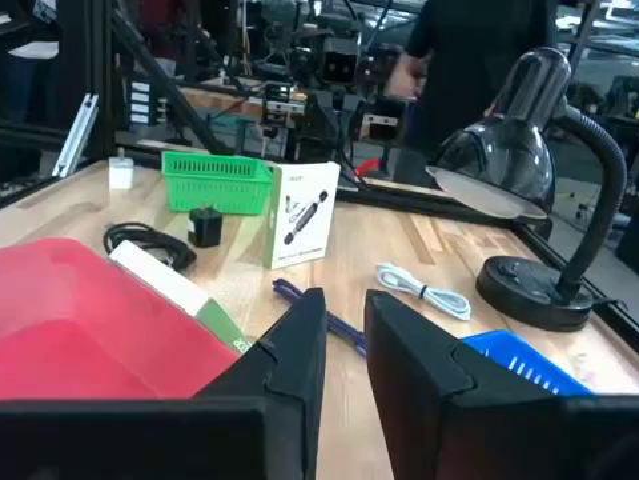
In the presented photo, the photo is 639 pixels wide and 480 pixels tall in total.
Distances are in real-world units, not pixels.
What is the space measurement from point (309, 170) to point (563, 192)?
463.0 cm

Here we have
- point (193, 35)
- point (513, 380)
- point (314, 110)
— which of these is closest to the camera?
point (513, 380)

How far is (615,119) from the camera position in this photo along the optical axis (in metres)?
3.744

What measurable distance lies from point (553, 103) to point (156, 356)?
1.345ft

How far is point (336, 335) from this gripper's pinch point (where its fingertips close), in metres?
0.293

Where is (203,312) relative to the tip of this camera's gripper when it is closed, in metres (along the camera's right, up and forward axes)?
(-0.072, -0.022, 0.127)

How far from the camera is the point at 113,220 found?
0.528 metres

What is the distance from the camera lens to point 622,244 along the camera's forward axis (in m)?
3.222

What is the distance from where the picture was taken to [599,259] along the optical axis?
3.246 metres

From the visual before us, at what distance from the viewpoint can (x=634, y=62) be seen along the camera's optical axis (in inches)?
152.10

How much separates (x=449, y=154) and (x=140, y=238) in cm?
33.9

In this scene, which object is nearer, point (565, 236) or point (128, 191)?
point (128, 191)

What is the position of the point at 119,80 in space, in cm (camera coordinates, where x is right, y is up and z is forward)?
(-33.5, 26.6, 71.3)

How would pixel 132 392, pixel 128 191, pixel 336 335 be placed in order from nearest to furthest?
1. pixel 132 392
2. pixel 336 335
3. pixel 128 191

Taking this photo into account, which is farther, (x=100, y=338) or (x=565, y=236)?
(x=565, y=236)

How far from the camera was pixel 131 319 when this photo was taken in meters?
0.308

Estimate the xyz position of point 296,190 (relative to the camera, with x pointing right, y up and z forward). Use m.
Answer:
(-0.025, 0.053, 0.462)

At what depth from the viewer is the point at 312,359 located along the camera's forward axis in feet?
0.234

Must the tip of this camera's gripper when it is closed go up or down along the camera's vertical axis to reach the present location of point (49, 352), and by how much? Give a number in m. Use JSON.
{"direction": "down", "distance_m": 0.064}

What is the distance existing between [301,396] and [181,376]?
0.246 meters

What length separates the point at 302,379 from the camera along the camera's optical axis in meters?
0.064

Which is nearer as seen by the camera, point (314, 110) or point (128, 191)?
point (314, 110)

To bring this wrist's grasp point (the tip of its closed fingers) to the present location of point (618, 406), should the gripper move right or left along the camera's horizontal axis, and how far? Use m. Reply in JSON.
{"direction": "right", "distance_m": 0.016}

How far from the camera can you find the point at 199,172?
0.659 meters

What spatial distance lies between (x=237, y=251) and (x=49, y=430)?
1.589 feet

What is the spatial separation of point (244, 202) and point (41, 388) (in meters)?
0.368

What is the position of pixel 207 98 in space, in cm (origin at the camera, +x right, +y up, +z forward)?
(-44.8, 56.5, 171.2)
